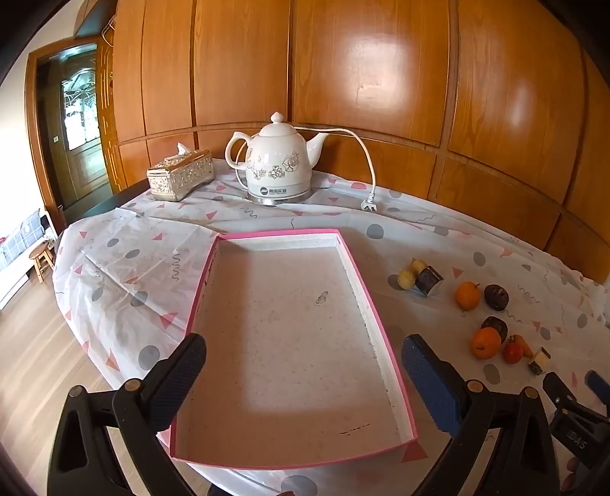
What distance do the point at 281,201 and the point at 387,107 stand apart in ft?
1.068

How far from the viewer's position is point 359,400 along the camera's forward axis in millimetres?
179

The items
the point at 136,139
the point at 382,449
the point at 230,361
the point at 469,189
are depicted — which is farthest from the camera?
the point at 136,139

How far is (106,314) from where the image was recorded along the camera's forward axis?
23.7cm

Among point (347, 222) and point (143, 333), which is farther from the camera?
point (347, 222)

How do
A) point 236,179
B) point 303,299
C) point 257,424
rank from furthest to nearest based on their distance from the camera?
1. point 236,179
2. point 303,299
3. point 257,424

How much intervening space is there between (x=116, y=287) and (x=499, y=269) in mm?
677

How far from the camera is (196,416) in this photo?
15.9cm

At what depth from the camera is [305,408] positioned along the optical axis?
17.5 centimetres

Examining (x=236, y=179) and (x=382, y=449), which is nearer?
(x=382, y=449)

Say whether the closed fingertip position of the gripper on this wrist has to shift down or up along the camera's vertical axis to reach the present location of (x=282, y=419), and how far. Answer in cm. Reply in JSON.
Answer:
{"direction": "down", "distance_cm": 9.4}

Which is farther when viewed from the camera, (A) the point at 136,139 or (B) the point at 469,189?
(A) the point at 136,139

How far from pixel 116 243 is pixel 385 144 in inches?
25.02

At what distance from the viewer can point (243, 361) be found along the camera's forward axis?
0.687 ft

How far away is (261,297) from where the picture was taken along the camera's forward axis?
27.6 centimetres

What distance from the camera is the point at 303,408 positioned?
0.573 feet

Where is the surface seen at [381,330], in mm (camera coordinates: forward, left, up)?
(209, -74, -62)

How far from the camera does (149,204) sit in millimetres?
516

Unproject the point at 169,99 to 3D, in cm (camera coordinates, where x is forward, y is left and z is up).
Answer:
(60.5, 50.6, 62.8)

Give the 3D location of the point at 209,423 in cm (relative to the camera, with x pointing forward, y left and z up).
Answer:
(15.6, 8.1, -13.5)

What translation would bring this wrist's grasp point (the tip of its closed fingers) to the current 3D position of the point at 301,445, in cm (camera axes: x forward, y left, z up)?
(1.8, 0.1, -10.9)

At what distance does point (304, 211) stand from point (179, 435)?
0.406 m

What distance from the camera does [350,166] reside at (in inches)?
20.86

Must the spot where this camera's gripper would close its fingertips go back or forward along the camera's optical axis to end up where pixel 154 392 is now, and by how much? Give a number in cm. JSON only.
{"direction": "back", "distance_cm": 7.1}

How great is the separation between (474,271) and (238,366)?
1.311 ft

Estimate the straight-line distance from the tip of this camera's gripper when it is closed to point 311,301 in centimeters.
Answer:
14.3

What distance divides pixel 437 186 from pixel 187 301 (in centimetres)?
55.0
